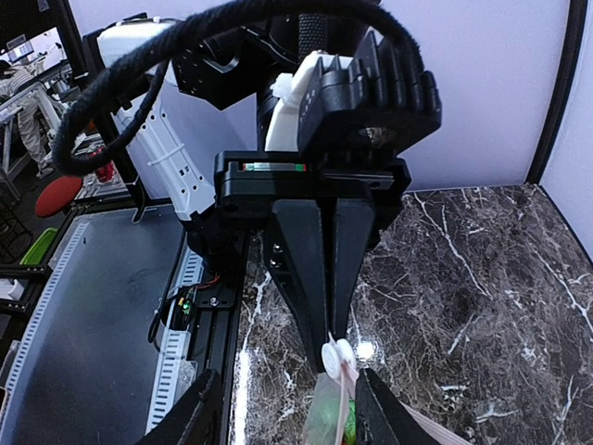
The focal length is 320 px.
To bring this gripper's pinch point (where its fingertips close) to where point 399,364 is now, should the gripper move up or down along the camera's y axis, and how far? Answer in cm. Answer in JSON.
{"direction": "down", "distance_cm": 15.0}

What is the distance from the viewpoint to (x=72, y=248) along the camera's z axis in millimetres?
669

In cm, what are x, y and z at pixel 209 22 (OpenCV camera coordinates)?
(-1.6, -4.1, 5.5)

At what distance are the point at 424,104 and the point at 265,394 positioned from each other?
43.1cm

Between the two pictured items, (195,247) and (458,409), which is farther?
(195,247)

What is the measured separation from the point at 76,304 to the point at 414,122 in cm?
69.5

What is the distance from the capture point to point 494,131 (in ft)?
1.924

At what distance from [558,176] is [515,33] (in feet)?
1.159

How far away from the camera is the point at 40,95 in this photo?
0.847 m

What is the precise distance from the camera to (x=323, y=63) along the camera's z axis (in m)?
0.077

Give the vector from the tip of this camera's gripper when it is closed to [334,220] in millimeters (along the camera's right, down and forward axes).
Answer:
(20, -53, 46)

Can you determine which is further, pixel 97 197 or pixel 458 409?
pixel 97 197

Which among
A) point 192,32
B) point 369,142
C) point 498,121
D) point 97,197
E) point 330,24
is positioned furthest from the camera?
point 97,197

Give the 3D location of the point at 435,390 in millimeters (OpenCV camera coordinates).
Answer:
(204, 232, 366)

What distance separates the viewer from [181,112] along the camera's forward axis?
23.48 inches

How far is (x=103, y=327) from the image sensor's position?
0.501 meters

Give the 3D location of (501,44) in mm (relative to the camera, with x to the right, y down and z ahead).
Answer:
(420, -351, 456)

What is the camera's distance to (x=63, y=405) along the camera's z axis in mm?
390

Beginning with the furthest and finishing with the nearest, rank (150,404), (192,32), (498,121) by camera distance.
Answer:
1. (498,121)
2. (150,404)
3. (192,32)

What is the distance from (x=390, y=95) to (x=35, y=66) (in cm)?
367.8

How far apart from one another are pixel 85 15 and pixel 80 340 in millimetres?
613

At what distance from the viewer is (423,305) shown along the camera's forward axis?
0.465 meters

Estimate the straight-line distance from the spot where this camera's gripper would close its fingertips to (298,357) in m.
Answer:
0.372

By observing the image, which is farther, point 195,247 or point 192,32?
point 195,247

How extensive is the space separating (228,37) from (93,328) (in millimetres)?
556

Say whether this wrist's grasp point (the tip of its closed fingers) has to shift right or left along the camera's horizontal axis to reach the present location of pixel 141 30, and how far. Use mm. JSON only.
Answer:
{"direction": "left", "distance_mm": 154}

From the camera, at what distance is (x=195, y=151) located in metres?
0.658
